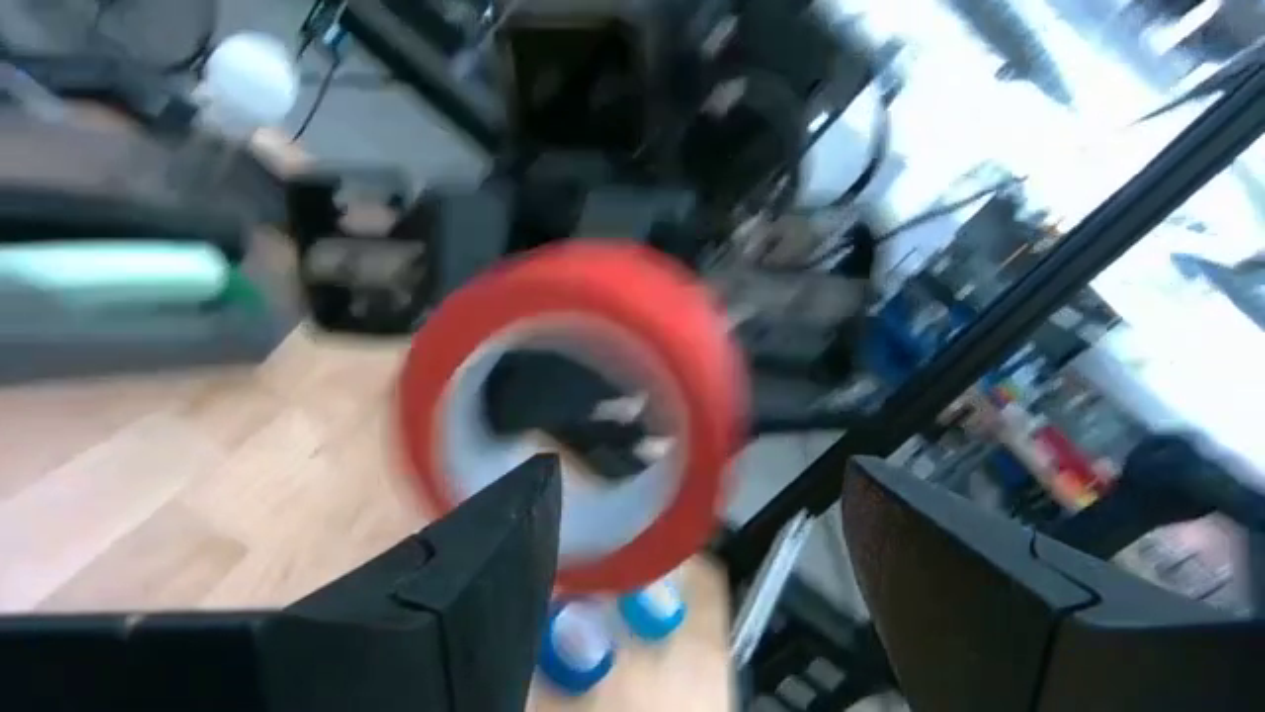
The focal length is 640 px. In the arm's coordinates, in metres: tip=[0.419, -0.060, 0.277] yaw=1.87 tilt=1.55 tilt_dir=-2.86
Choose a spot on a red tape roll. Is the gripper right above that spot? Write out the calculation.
Red tape roll: pixel (603, 283)
Going straight down, the gripper lands at: (696, 474)
Offset right in the image: about -0.033 m
Offset up in the image: about 0.005 m
Image right, in the arm's axes = (cos(yaw), sin(yaw)) = (cos(1.87), sin(1.87)) = (-0.295, 0.956)
Image up, in the arm's axes = (-sin(yaw), cos(yaw)) = (-0.956, -0.295)
Move = offset right * image right + offset up * image up = -0.033 * (-0.295, 0.956) + 0.005 * (-0.956, -0.295) = (0.005, -0.033) m
Goal = tip + move = (0.419, -0.060) + (0.005, -0.033) = (0.424, -0.093) m
Distance to move = sqrt(0.005^2 + (-0.033)^2) = 0.033 m
Lined up (within 0.02 m)? 0.033 >= 0.02, so no
